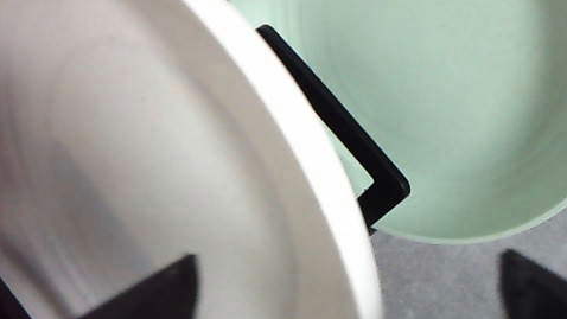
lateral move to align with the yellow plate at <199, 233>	4.4 cm to the left.
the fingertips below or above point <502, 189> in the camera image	Below.
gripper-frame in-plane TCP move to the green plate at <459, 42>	5.0 cm to the right, 3.7 cm up.
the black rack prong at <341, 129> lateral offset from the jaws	0.4 cm to the left.
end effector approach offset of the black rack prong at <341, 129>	12.7 cm.
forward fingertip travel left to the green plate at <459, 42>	13.2 cm.
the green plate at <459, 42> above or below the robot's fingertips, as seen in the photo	Above.
